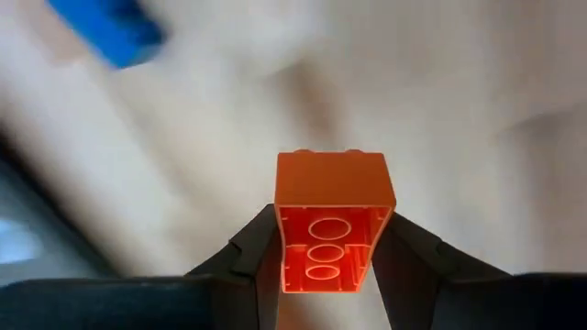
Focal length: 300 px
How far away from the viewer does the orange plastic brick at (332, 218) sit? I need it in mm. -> ~80 millimeters
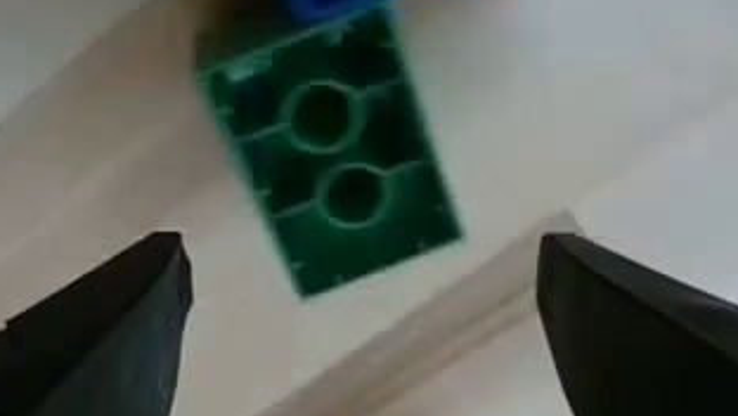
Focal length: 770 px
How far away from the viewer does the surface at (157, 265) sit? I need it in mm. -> ~93 millimeters
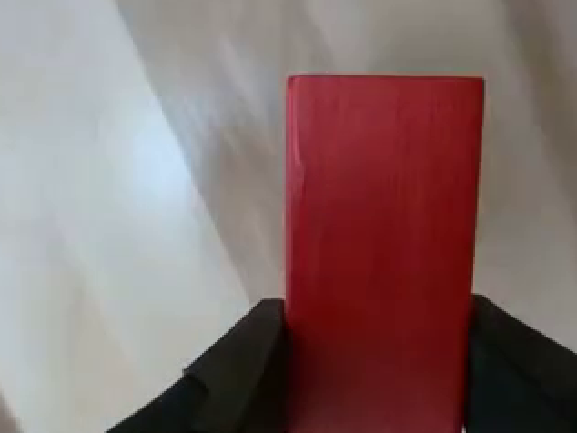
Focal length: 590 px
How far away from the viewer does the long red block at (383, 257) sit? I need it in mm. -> ~94 millimeters
